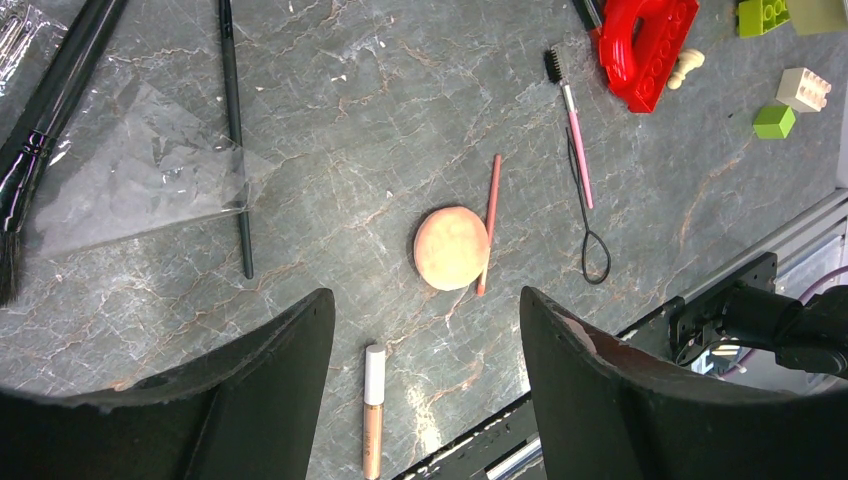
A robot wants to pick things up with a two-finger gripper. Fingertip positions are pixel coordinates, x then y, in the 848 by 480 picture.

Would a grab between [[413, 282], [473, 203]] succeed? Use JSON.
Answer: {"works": true}

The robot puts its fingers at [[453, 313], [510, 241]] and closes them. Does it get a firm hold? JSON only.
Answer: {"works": false, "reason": "misses"}

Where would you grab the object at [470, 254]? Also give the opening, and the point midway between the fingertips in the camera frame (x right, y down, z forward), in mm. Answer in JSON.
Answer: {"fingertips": [[431, 301], [477, 198]], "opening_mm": 80, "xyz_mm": [17, 6, 309]}

